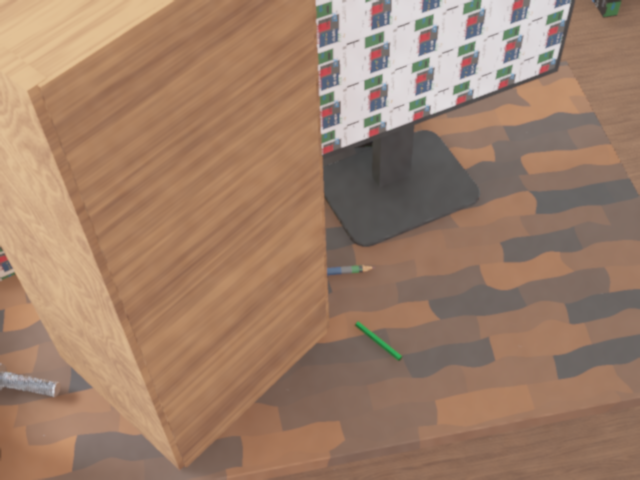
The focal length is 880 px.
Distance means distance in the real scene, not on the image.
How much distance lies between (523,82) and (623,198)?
0.238 m

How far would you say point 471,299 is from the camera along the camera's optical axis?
124.1 cm

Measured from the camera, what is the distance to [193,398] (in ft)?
3.325

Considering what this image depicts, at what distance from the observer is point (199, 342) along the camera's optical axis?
0.951 metres

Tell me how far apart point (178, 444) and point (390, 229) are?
45.8 centimetres

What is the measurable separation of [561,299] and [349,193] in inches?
13.88

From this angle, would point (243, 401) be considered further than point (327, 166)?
No

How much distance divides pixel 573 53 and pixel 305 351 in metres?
1.840

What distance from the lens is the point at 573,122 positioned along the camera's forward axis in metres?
1.442

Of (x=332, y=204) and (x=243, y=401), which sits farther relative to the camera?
(x=332, y=204)

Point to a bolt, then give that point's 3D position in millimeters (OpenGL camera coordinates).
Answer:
(27, 383), at (-384, -188, -1152)

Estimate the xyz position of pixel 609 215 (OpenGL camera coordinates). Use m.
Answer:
(0.436, 0.037, -1.324)

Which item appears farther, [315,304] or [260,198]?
[315,304]

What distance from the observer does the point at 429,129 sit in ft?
4.732

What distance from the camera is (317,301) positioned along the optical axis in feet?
3.715

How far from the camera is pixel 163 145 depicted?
720 mm

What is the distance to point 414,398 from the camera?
3.779 feet

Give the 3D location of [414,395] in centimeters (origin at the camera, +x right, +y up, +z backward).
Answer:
(12.4, -20.4, -115.4)

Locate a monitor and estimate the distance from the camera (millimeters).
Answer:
(413, 83), 1197 millimeters
